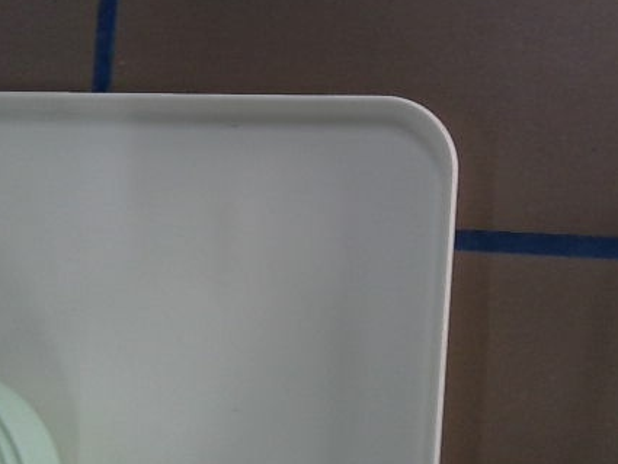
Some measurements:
(1) What's the distance to the spot at (x=329, y=249) from the camera position? Measure in centimeters. Reply in plain English.
Solution: The camera is 31.4 centimetres from the spot at (x=329, y=249).
(2) What's the distance to the spot at (x=425, y=175) from the camera position? Measure in centimeters. Reply in plain English.
Solution: The camera is 30.7 centimetres from the spot at (x=425, y=175).
(3) What's the distance to the spot at (x=186, y=69) from the camera position? Measure in centimeters. Reply in plain English.
Solution: The camera is 33.9 centimetres from the spot at (x=186, y=69).
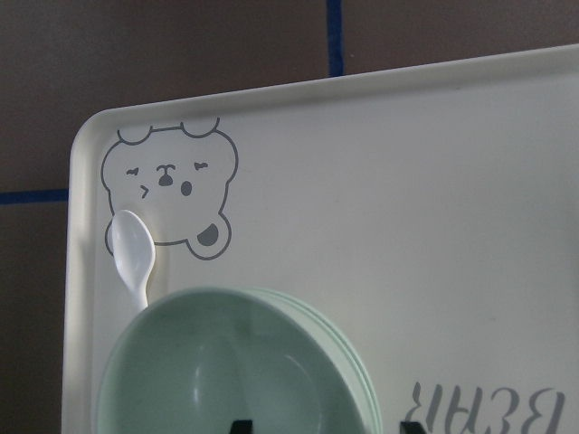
(4) What's the distance to the spot at (x=52, y=382) from the camera position? Measure in centimeters. Reply in plain English.
Solution: The camera is 31.5 centimetres from the spot at (x=52, y=382).
(5) What's the distance to the spot at (x=216, y=132) from the camera position? Measure in centimeters. Reply in plain English.
Solution: The camera is 29.3 centimetres from the spot at (x=216, y=132).
(6) What's the distance to the spot at (x=401, y=287) from the camera position? Measure in centimeters. Reply in plain English.
Solution: The camera is 24.7 centimetres from the spot at (x=401, y=287).
